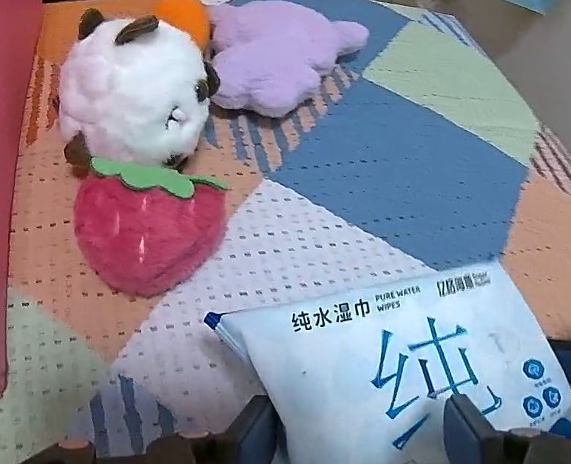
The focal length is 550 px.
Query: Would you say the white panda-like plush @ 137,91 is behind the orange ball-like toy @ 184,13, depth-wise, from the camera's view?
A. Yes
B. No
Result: B
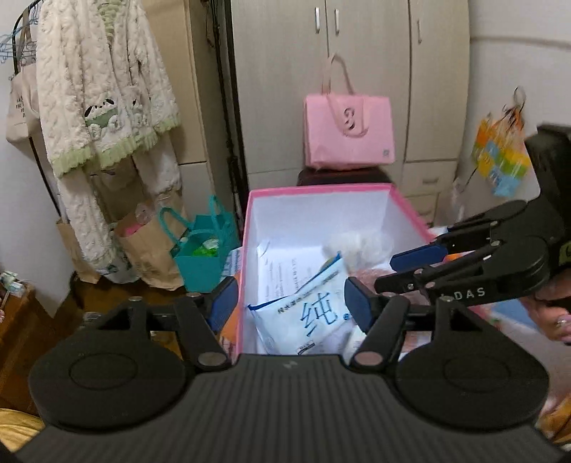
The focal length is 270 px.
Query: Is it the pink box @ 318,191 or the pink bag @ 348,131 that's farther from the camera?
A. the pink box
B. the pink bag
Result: B
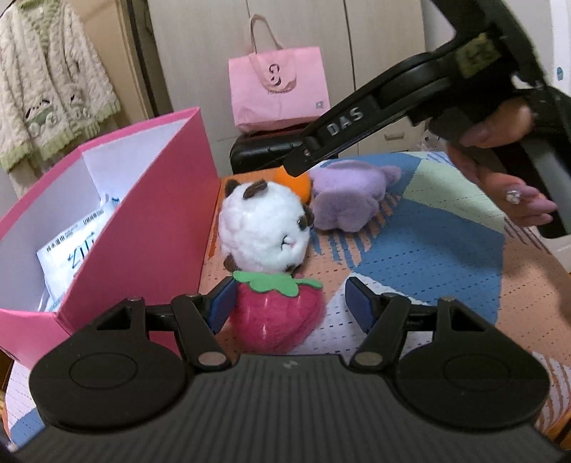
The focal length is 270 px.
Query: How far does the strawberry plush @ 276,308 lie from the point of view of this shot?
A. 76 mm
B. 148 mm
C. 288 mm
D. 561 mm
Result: B
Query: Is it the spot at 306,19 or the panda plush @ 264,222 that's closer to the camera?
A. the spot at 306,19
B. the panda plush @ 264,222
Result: B
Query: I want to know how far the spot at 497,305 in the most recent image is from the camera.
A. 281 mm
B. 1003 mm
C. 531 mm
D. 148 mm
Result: D
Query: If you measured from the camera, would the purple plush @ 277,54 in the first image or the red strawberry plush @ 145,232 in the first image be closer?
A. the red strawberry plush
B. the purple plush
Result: A
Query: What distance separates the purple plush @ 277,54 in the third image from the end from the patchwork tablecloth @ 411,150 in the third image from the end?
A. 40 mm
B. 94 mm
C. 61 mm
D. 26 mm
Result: B
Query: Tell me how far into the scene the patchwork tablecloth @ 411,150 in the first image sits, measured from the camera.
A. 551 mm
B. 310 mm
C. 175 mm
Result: B
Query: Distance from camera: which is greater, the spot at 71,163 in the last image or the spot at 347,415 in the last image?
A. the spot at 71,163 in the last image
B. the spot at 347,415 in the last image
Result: A
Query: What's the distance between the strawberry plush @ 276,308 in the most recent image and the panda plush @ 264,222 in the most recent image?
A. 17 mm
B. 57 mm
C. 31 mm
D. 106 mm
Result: B
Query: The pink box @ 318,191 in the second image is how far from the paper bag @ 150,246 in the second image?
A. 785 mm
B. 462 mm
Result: A
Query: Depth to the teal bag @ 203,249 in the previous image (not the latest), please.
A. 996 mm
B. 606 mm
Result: A
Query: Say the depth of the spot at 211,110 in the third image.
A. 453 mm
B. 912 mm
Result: B
